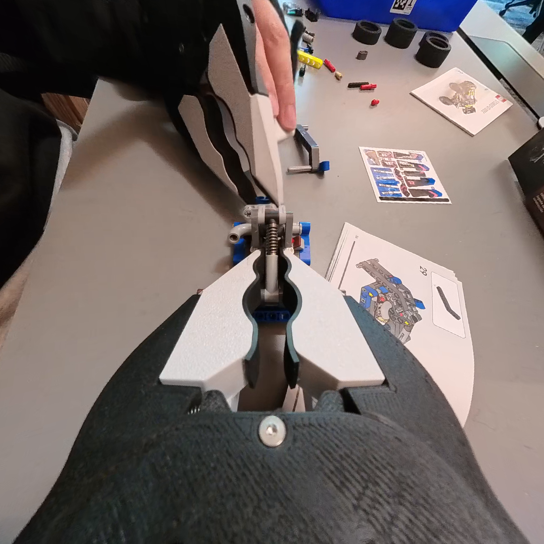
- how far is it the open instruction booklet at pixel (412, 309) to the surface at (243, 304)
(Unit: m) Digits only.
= 0.14
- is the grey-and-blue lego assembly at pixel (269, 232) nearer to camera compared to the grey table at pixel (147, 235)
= yes
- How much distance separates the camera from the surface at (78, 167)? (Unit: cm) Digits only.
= 19
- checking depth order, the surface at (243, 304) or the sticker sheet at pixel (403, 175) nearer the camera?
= surface at (243, 304)
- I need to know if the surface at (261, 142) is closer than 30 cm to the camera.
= yes
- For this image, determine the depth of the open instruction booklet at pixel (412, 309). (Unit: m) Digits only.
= 0.17
